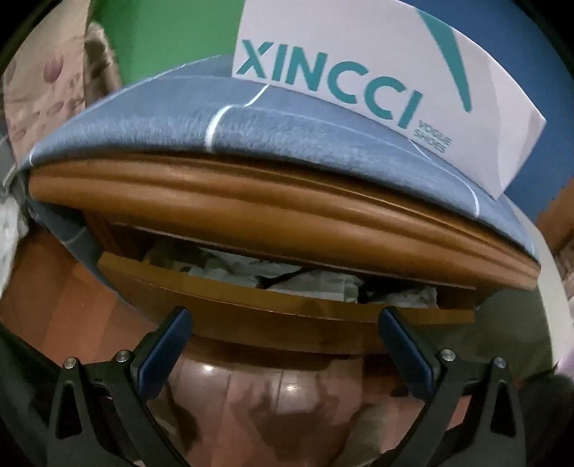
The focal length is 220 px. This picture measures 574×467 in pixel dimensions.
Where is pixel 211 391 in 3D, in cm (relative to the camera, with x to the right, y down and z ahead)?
(-8.2, 16.3, 19.4)

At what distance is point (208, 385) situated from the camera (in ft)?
0.65

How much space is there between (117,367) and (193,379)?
0.609ft

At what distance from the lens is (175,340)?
0.09 meters

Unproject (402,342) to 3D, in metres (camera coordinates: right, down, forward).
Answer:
(0.049, 0.041, 0.077)

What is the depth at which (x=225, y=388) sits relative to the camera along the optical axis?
0.661 ft

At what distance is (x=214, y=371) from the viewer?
8.25 inches

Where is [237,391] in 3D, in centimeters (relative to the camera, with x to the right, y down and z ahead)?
(-5.4, 16.4, 20.2)

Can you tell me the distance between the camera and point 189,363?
0.682 feet

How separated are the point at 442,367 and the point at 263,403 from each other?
0.21 metres

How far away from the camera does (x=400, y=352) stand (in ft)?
0.26

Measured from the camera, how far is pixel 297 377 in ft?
0.74

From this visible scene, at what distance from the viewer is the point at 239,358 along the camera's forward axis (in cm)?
22.7

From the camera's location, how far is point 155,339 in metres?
0.07

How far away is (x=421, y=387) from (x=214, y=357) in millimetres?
224

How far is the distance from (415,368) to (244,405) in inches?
8.15
